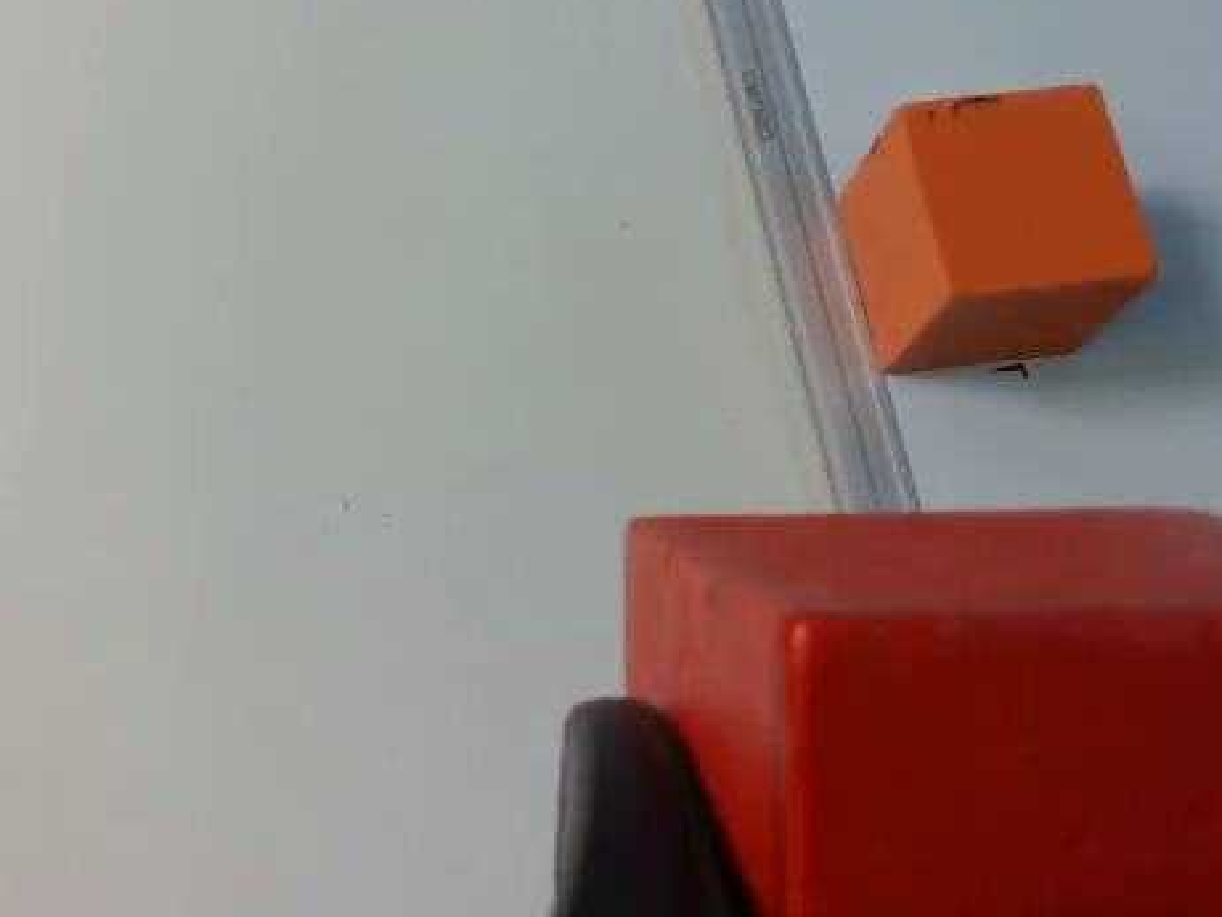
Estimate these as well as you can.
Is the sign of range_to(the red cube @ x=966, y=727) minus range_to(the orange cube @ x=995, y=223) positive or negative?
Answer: negative
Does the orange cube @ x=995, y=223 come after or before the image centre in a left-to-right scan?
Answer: after
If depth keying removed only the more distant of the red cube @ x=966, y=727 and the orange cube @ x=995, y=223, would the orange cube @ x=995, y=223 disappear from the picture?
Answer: yes
